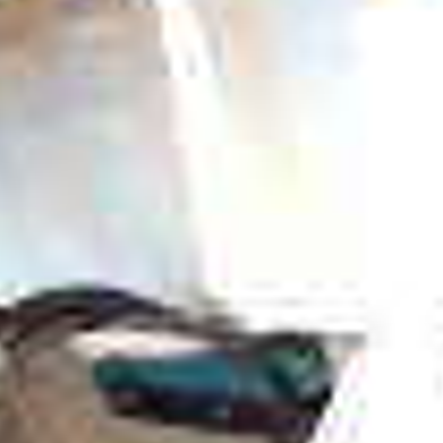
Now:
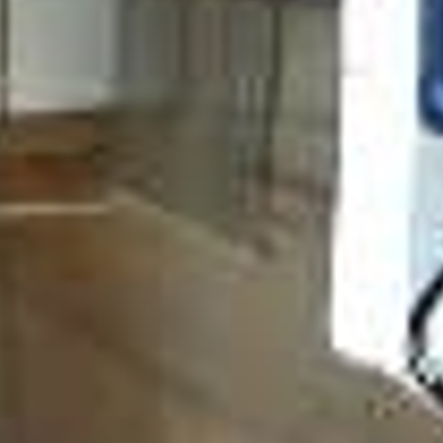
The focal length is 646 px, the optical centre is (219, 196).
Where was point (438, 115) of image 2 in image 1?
out of view
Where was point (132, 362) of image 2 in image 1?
out of view
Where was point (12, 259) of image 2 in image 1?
out of view
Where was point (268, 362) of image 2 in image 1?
hidden
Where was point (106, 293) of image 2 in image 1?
out of view
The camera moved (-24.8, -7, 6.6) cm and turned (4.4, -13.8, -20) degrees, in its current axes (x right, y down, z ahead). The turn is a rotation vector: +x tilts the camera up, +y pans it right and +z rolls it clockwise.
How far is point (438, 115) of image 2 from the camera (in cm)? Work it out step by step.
In image 1: out of view, so can't triangulate
Depth ≈ 31.2 cm
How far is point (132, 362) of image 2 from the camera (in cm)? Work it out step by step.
In image 1: out of view, so can't triangulate
Depth ≈ 221.5 cm
